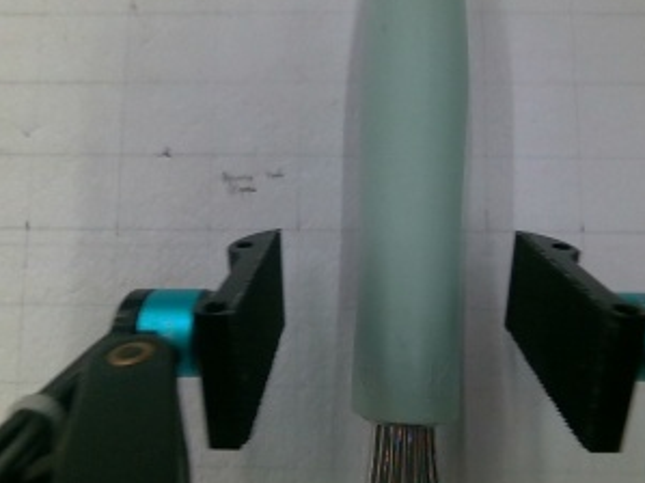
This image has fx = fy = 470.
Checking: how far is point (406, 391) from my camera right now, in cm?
9.2cm

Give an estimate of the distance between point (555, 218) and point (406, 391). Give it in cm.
6.1cm

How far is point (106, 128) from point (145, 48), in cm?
2.4cm

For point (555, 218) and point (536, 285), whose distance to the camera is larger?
point (555, 218)

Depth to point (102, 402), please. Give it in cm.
5.7cm

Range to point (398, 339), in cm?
9.4cm

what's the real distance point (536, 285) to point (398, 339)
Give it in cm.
2.9cm

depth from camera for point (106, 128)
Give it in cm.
12.8cm

